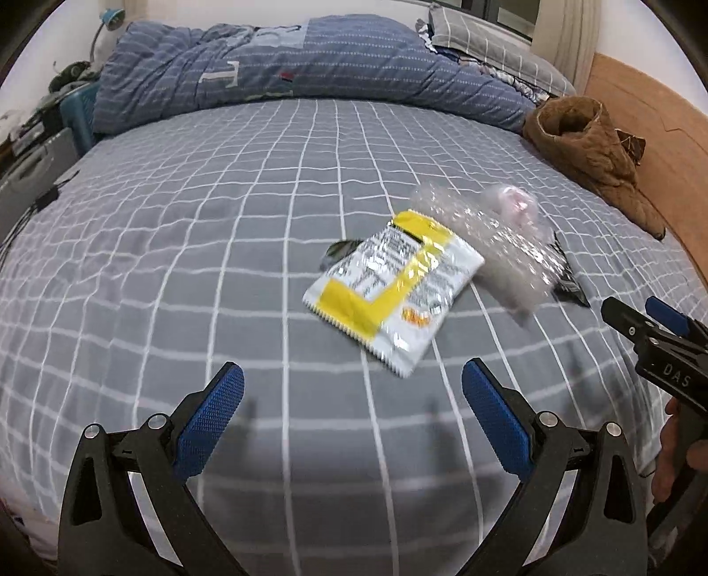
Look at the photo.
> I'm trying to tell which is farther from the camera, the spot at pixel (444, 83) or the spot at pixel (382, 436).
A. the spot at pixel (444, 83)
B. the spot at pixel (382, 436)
A
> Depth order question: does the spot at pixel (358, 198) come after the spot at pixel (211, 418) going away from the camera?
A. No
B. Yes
B
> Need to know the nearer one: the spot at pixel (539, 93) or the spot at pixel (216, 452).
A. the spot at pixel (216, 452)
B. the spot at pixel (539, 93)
A
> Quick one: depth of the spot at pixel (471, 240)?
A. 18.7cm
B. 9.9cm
A
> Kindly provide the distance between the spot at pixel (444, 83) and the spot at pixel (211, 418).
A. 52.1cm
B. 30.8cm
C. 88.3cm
C
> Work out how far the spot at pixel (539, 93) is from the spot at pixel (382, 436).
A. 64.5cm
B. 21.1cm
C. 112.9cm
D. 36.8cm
C
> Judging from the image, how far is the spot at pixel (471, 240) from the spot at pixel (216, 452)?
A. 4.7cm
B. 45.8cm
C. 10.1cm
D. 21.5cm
D
